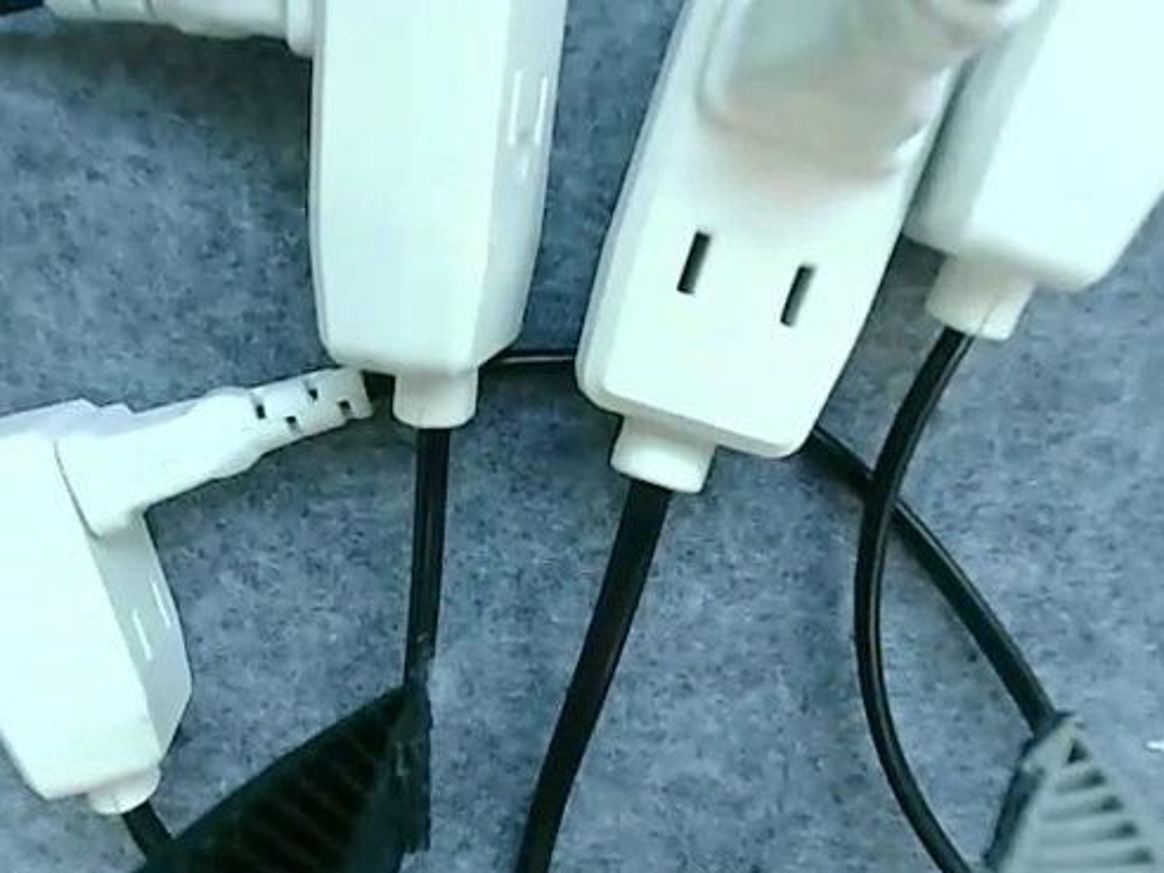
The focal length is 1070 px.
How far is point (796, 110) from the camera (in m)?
0.103
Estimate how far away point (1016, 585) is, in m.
0.148
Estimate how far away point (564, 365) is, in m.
0.140
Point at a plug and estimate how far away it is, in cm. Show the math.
Position in the image: (1072, 124)
Edge pixels: (962, 87), (1156, 200)
Size in pixels = sqrt((1156 - 962)^2 + (200 - 87)^2) = 225 px
True size ≈ 2.2 cm
Distance from the camera = focal length * true size / size in pixels = 1070 * 2.2 / 225 = 10.5 cm
